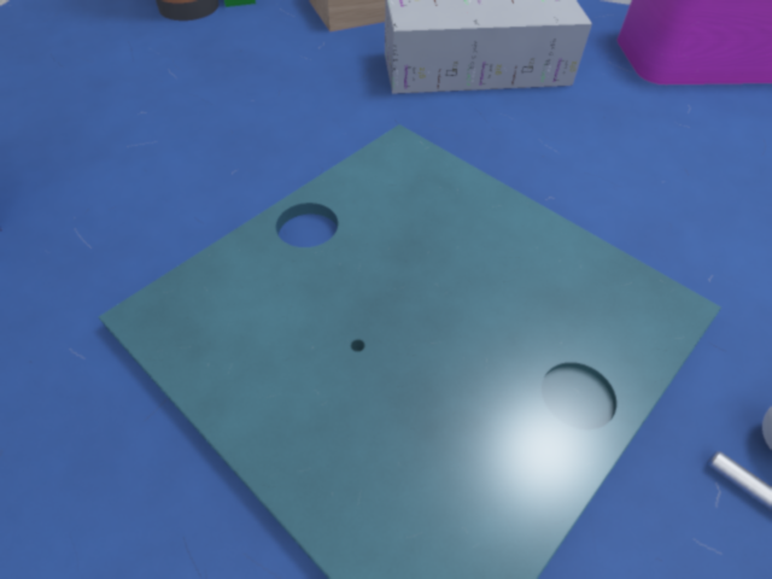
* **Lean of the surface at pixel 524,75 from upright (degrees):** 0
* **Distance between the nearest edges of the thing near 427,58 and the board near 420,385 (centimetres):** 5
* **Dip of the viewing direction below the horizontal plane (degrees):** 52
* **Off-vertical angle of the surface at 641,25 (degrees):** 0
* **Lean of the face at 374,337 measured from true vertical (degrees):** 90
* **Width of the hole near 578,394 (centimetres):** 3
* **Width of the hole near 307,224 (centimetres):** 3
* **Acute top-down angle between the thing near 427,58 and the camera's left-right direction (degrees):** 6
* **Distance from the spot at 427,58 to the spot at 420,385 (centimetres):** 25
